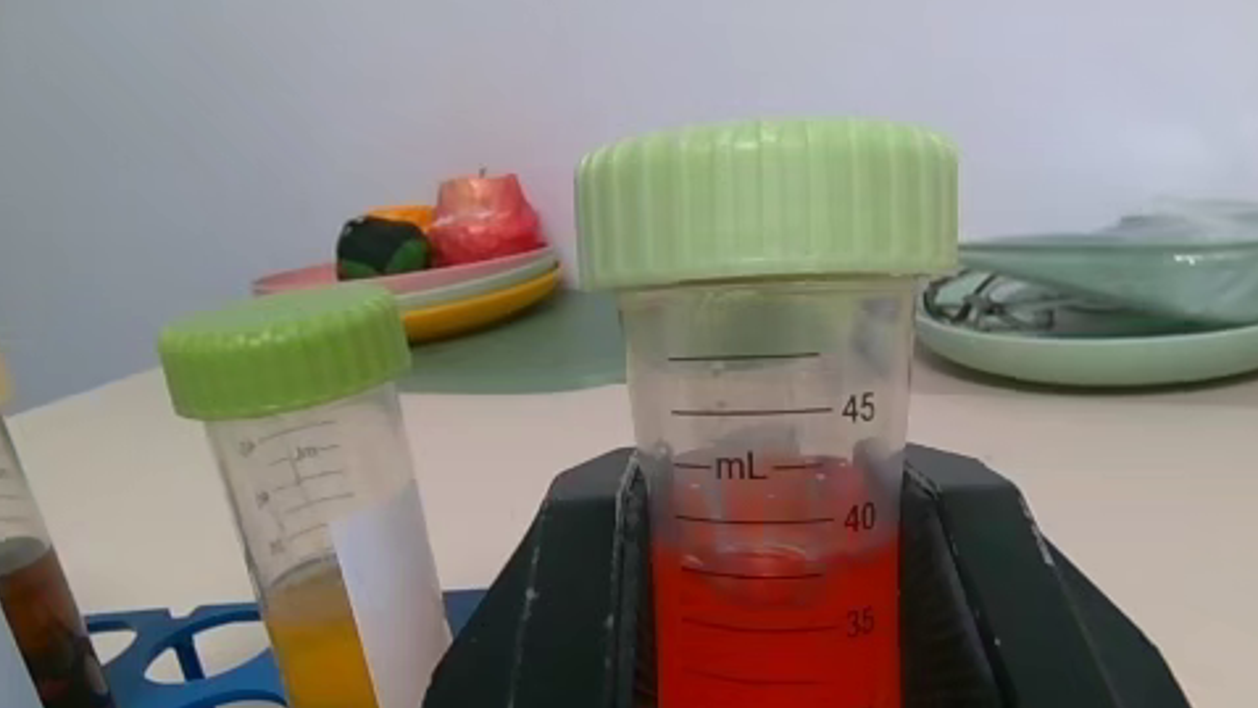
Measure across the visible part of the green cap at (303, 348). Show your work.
Real size ≈ 3.2 cm
Endpoints: (166, 376), (403, 328)
Apparent size = √((403 - 166)² + (376 - 328)²) = 242 px
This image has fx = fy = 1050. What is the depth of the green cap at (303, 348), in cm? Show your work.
Depth = focal length · real size / apparent size = 1050 · 3.2 / 242 = 13.9 cm
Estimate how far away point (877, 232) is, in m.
0.078
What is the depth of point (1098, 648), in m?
0.068
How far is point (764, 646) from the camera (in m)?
0.091
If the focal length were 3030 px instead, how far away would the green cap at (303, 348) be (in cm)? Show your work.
Depth = focal length · real size / apparent size = 3030 · 3.2 / 242 = 40.1 cm
